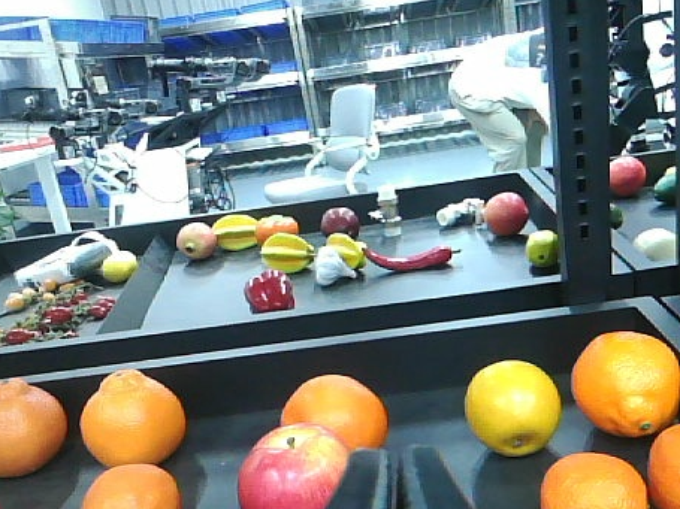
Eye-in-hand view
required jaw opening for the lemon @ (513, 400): 8 cm
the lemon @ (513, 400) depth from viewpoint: 64 cm
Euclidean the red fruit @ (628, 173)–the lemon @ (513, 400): 98 cm
